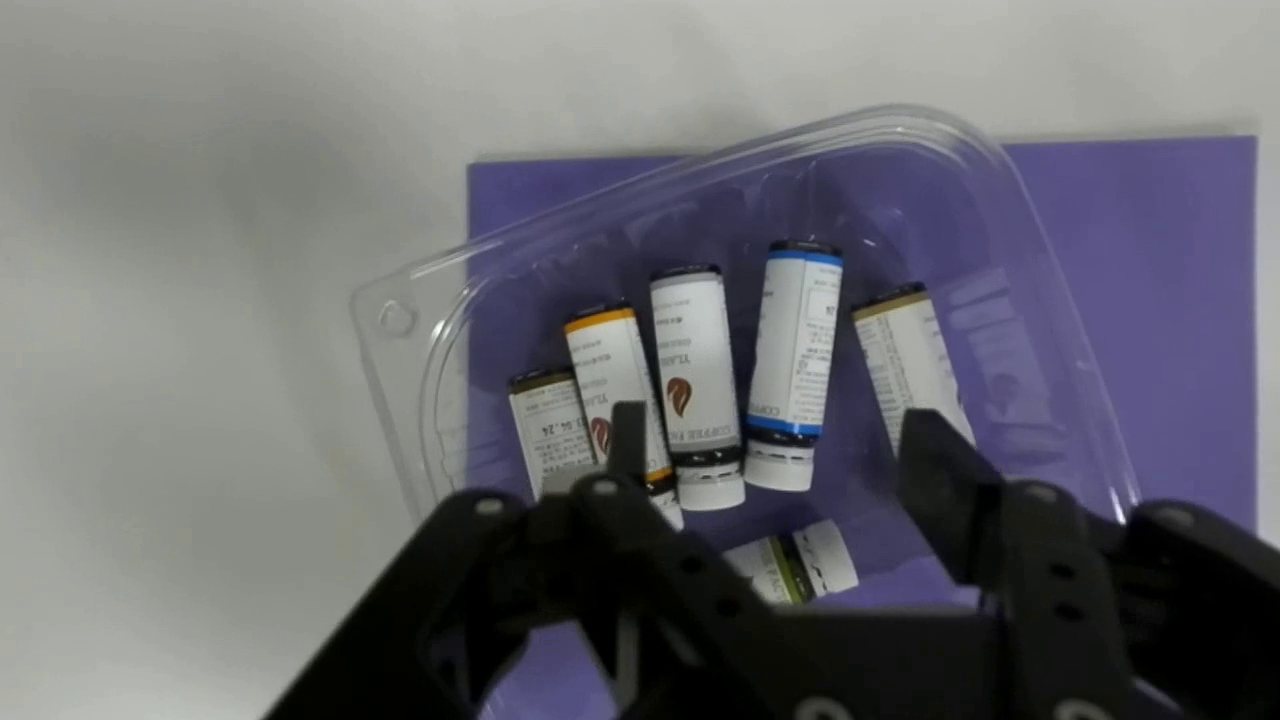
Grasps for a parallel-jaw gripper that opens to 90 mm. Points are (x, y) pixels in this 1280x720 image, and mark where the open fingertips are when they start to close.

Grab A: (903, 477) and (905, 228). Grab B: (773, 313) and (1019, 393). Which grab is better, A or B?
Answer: A

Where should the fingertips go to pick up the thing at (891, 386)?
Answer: [[883, 476], [903, 228]]

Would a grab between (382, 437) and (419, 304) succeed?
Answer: No

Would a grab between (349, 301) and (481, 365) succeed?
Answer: Yes

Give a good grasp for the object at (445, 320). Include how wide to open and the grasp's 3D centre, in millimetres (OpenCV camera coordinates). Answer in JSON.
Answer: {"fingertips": [[345, 337], [455, 388]], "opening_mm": 43, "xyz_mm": [-82, -1, 245]}

